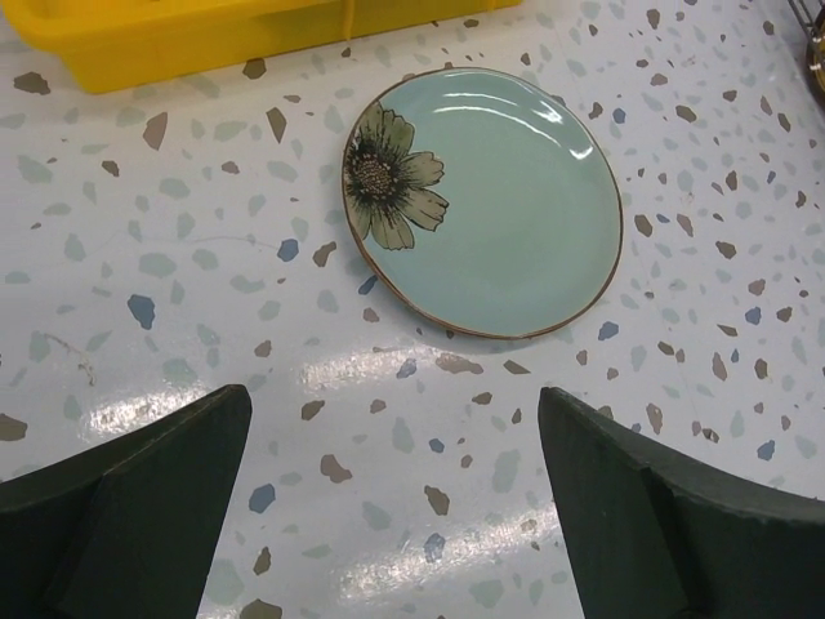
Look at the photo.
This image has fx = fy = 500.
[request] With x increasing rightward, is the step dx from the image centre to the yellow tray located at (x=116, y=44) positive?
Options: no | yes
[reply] no
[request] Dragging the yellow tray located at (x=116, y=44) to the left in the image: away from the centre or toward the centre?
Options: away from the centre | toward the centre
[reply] away from the centre
